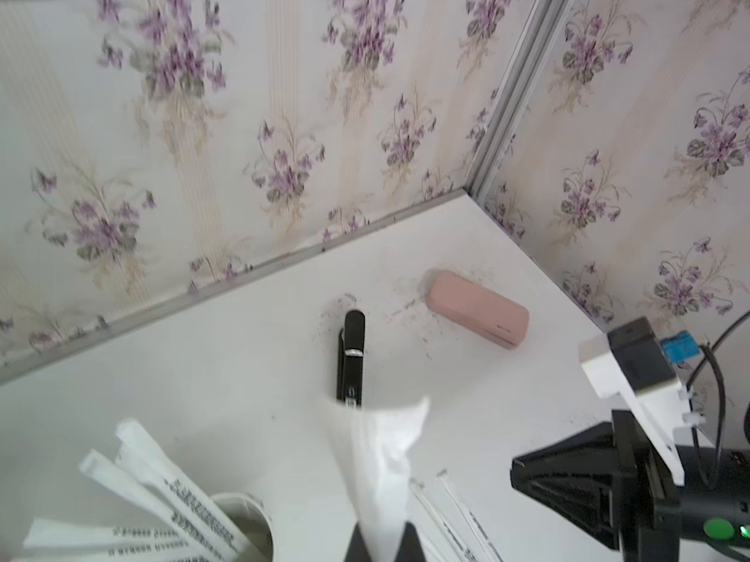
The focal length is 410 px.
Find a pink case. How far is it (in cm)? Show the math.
Pixel: (461, 299)
Edges: (431, 286), (526, 333)
Size in the image = √((526 - 431)² + (333 - 286)²) = 106 px
Physical size ≈ 16.4 cm
Distance from the camera = focal length × physical size / size in the image = 410 × 16.4 / 106 = 63.4 cm
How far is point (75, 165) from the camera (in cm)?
40.7
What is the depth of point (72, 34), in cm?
33.9
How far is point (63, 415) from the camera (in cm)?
46.5
